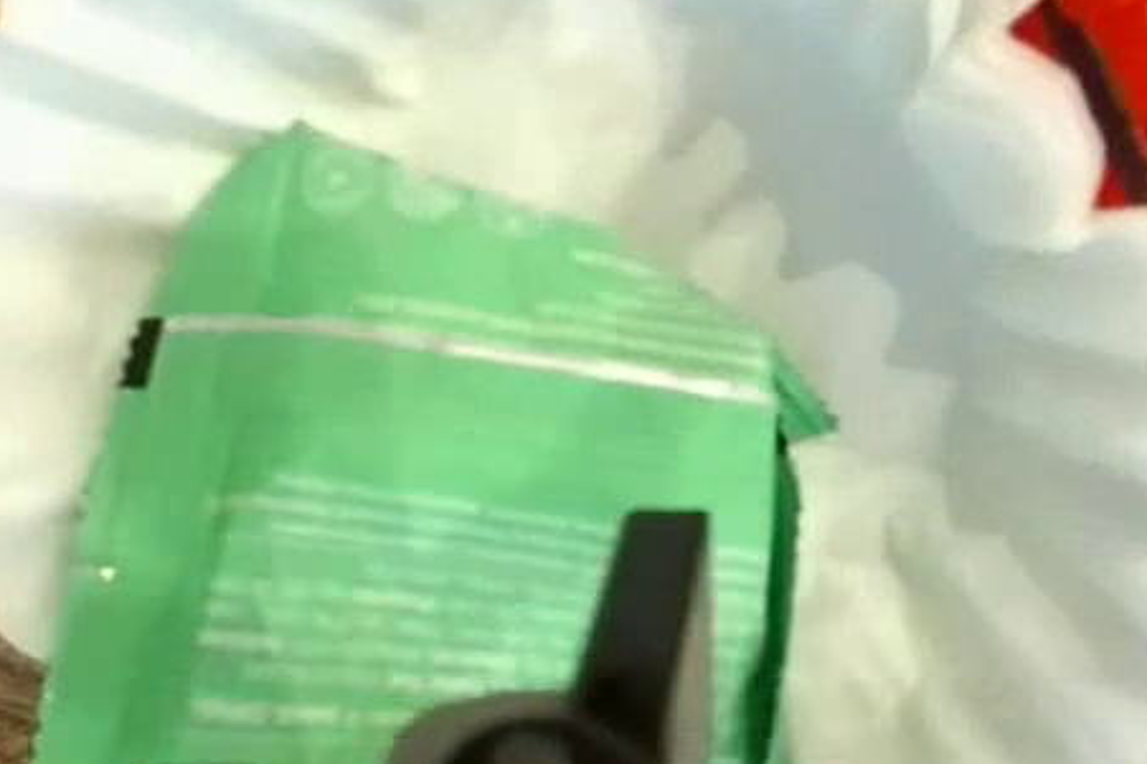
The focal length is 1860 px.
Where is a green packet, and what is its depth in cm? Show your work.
Pixel: (427, 382)
Edge pixels: (98, 460), (792, 534)
Size in pixels = √((792 - 98)² + (534 - 460)²) = 698 px
Physical size ≈ 8.2 cm
Distance from the camera = focal length × physical size / size in pixels = 1860 × 8.2 / 698 = 21.9 cm
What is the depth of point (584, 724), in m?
0.119
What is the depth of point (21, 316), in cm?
21.9
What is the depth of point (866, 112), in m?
0.234
